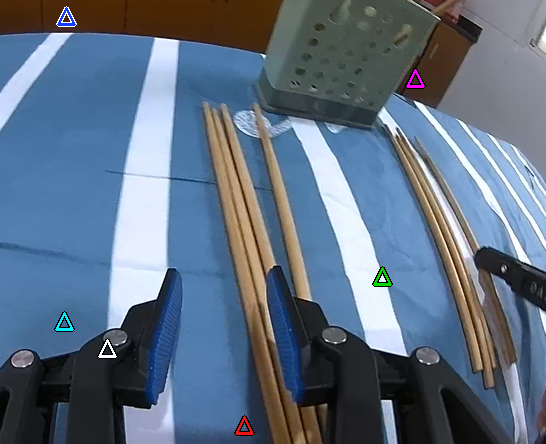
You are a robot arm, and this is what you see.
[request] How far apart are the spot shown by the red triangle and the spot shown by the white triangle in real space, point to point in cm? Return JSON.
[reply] {"estimate_cm": 8.0}
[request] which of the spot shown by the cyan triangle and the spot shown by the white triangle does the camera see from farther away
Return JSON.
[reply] {"estimate": "spot shown by the cyan triangle"}
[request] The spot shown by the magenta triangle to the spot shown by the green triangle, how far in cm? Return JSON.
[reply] {"estimate_cm": 185.3}
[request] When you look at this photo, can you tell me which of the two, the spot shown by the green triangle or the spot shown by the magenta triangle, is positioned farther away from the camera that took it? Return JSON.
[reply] {"estimate": "spot shown by the magenta triangle"}
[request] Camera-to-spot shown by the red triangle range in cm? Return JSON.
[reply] {"estimate_cm": 11.7}
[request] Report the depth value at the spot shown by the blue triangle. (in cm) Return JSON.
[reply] {"estimate_cm": 88.6}
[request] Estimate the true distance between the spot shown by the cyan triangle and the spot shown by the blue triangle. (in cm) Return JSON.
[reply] {"estimate_cm": 139.0}
